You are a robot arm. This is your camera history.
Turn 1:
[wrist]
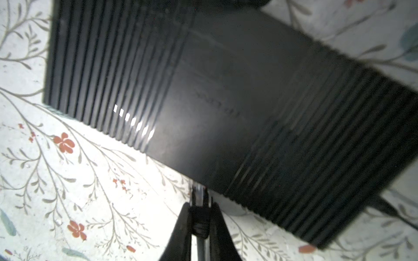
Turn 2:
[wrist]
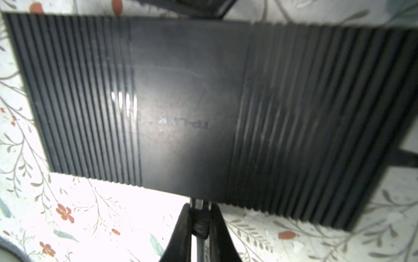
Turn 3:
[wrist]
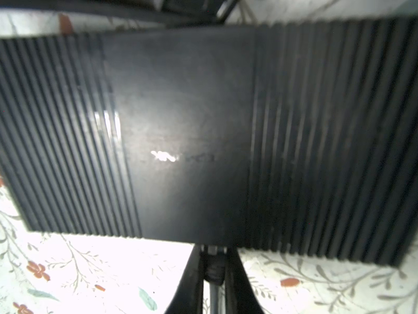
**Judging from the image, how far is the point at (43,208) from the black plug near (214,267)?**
7.2 centimetres

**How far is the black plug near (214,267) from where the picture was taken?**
7.6 centimetres

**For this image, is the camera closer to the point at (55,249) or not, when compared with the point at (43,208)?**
no

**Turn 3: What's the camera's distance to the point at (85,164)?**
6.3 centimetres

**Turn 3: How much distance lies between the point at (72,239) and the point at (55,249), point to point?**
1.9 centimetres

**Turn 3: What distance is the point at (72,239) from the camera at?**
11.8 centimetres

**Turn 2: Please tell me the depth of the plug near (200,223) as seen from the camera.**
8.0 centimetres

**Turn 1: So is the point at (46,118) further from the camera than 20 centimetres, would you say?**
no

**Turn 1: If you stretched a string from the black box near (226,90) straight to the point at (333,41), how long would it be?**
5.9 centimetres

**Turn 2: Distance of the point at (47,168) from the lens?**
11.5 centimetres

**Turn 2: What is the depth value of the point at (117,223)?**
11.9 centimetres

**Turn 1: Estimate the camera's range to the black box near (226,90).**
5.4 centimetres

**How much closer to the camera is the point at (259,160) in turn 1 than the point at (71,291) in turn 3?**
8.2 centimetres

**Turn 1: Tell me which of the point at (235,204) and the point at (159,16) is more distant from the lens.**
the point at (235,204)

